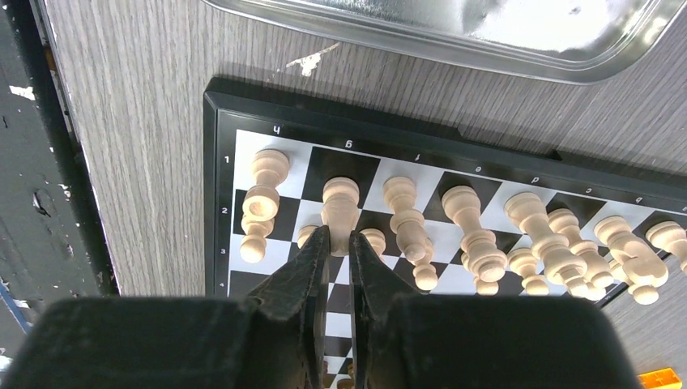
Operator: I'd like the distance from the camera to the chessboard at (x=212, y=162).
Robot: Estimated at 15.8 centimetres.
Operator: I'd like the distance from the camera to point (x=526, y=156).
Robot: Estimated at 16.8 centimetres.
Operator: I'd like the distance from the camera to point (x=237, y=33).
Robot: Estimated at 13.8 centimetres.
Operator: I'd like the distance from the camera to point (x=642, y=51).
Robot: Estimated at 14.6 centimetres.
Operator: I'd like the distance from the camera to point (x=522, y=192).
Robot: Estimated at 17.7 centimetres.
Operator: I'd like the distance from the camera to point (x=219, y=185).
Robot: Estimated at 16.6 centimetres.
